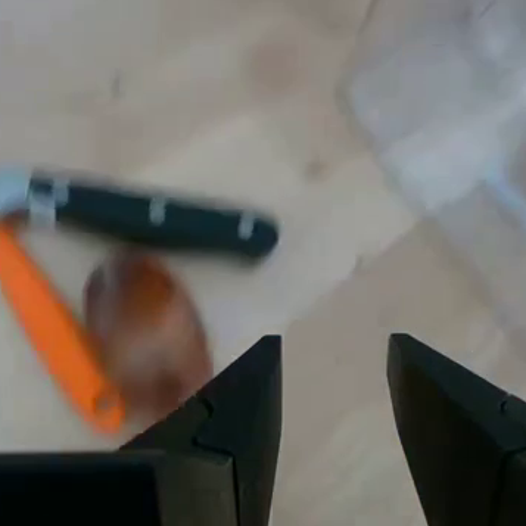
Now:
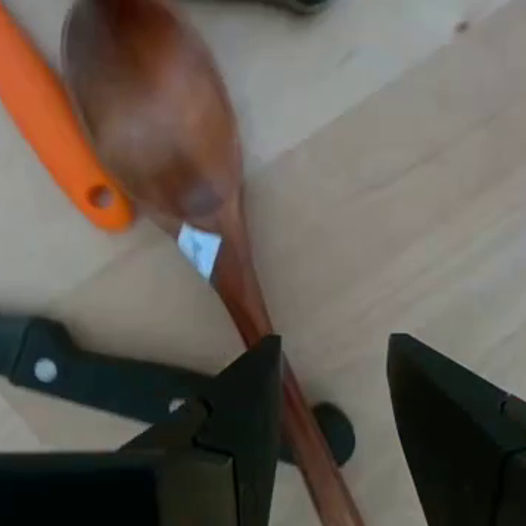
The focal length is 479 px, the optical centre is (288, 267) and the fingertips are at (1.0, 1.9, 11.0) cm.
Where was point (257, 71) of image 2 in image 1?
[218, 302]
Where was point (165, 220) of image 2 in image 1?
[154, 415]
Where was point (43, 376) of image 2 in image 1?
out of view
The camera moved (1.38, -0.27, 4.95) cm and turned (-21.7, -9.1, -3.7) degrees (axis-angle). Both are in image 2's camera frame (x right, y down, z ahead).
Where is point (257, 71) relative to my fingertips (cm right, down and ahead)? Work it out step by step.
In image 1: (218, 302)
Lens distortion: small
With the camera's turn undone = (218, 302) rotated by (21.7, 9.1, 3.7) degrees = (298, 114)
Disparity in y = 114 - 71 = 43 px
Pixels from centre = 114 - 267 = -153 px
Depth = (focal length * move down - pixels from centre * move ahead) / disparity = (479 * (-0.27) - (-153) * 4.95) / 43 = (-129.33 - (-757.35)) / 43 = 628.02 / 43 = 14.6 cm
Right of the camera = (x - centre x) * depth / focal length = (257 - 288) * 14.6 / 479 = -0.9 cm
Down from the camera = (y - centre y) * depth / focal length = (71 - 267) * 14.6 / 479 = -6.0 cm
Offset = (right, down, depth) - fingertips = (-0.9, -6.0, 14.6) - (1.0, 1.9, 11.0) = (-1.9, -7.9, 3.6) cm
If I closed now, would that point be between the fingertips? no
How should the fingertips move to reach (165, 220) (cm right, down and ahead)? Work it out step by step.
In image 1: (154, 415)
Lens distortion: small
With the camera's turn undone = (154, 415) rotated by (21.7, 9.1, 3.7) degrees = (235, 221)
Disparity in x = 235 - 165 = 70 px
Pixels from centre = 235 - 288 = -53 px
Depth = (focal length * move right - pixels from centre * move ahead) / disparity = (479 * 1.38 - (-53) * 4.95) / 70 = (661.02 - (-262.35)) / 70 = 923.37 / 70 = 13.2 cm
Right of the camera = (x - centre x) * depth / focal length = (165 - 288) * 13.2 / 479 = -3.4 cm
Down from the camera = (y - centre y) * depth / focal length = (220 - 267) * 13.2 / 479 = -1.3 cm
Offset = (right, down, depth) - fingertips = (-3.4, -1.3, 13.2) - (1.0, 1.9, 11.0) = (-4.4, -3.2, 2.2) cm
If I closed now, would that point be between the fingertips? no
